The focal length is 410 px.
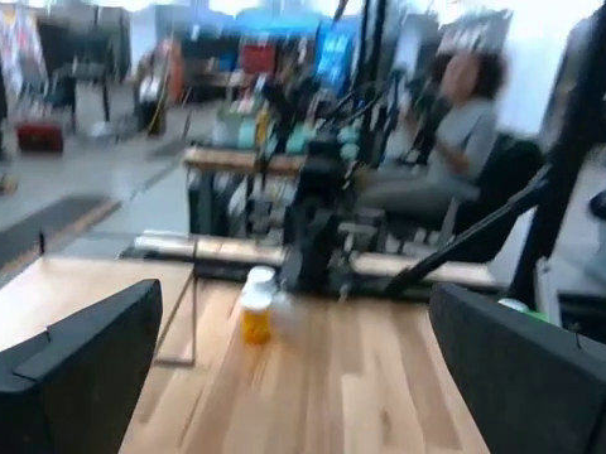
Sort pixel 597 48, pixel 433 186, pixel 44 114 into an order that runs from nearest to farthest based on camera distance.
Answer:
pixel 597 48 → pixel 433 186 → pixel 44 114

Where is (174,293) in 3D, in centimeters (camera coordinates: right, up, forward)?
(-15.2, -7.8, 47.2)

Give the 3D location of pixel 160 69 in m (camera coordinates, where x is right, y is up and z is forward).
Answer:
(-1.761, 1.946, 4.919)

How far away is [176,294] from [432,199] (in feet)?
4.95

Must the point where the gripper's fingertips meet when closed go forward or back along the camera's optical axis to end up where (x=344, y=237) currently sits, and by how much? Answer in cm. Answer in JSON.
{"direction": "forward", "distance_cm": 48.6}

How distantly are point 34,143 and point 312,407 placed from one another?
17.523ft

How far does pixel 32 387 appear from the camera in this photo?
0.05 meters

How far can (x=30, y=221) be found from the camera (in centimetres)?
302.8

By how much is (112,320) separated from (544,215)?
782mm

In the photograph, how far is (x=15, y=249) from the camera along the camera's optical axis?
2.60 m

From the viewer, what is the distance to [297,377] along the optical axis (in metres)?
0.58

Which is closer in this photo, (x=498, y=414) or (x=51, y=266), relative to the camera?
(x=498, y=414)

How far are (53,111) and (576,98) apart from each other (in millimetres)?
5664

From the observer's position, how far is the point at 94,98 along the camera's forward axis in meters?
5.00

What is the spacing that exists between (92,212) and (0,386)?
11.990ft

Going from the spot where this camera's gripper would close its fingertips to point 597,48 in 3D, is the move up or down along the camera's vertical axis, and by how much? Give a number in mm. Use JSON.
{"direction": "up", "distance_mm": 277}

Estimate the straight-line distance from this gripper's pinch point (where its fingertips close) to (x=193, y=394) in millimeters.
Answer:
488

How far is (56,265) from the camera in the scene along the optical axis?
50.5 centimetres

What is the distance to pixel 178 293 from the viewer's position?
0.47 metres

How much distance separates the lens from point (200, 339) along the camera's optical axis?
2.076 ft

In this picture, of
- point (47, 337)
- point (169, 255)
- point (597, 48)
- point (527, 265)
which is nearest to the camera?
point (47, 337)

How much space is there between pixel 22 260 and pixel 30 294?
2550mm

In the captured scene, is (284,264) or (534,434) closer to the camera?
(534,434)

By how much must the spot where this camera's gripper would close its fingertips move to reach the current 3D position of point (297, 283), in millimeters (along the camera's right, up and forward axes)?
(-13, -87, 672)

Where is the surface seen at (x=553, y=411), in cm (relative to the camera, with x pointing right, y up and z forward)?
(4.2, -3.1, 7.1)

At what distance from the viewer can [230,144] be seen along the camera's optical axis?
206.9 centimetres

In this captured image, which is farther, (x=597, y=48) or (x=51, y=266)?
(x=597, y=48)
